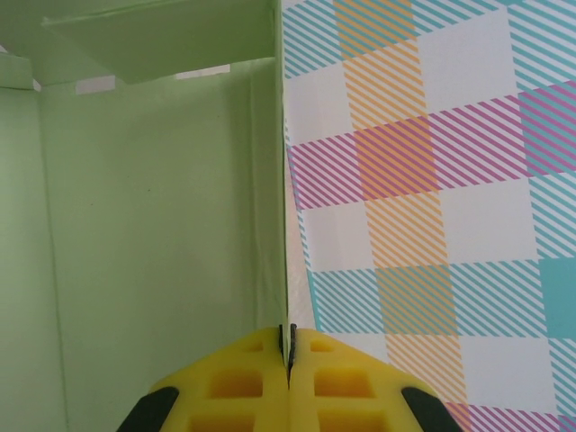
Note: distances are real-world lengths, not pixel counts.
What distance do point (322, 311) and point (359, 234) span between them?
0.407 feet

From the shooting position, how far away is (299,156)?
475 millimetres

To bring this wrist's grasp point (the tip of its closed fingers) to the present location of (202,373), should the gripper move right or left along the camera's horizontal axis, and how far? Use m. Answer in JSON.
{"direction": "left", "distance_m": 0.018}

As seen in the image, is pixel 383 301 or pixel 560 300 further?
pixel 383 301

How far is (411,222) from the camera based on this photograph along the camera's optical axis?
0.425 metres

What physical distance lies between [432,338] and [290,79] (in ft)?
1.233

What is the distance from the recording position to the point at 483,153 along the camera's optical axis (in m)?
0.381

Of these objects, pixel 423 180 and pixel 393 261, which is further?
pixel 393 261

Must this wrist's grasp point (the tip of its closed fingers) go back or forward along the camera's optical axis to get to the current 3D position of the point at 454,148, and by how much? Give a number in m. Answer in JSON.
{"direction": "forward", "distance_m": 0.300}

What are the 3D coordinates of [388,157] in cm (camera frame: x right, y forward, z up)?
(12.6, 42.6, 7.2)

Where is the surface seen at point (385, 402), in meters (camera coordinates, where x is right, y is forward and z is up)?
(0.017, 0.058, -0.031)

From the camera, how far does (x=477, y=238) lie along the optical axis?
39.5cm

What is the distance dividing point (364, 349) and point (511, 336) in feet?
0.573

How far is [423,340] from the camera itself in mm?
438

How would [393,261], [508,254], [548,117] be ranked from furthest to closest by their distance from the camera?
[393,261] > [508,254] > [548,117]

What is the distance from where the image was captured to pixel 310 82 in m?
0.454

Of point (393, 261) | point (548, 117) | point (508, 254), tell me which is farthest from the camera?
point (393, 261)

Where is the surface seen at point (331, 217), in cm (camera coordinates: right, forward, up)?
(6.3, 46.8, 0.0)

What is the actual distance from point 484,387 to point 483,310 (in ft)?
0.312

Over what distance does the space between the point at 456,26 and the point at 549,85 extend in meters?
0.111

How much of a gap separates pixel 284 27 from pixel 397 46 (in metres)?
0.149

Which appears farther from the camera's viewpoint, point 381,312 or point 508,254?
point 381,312

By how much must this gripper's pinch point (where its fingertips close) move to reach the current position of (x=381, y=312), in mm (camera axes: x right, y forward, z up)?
(125, 364, -89)

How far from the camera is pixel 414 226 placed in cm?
42.4

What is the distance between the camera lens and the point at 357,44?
0.422 m

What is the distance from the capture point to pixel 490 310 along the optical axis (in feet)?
1.314

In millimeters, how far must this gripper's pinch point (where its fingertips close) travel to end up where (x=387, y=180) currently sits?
368
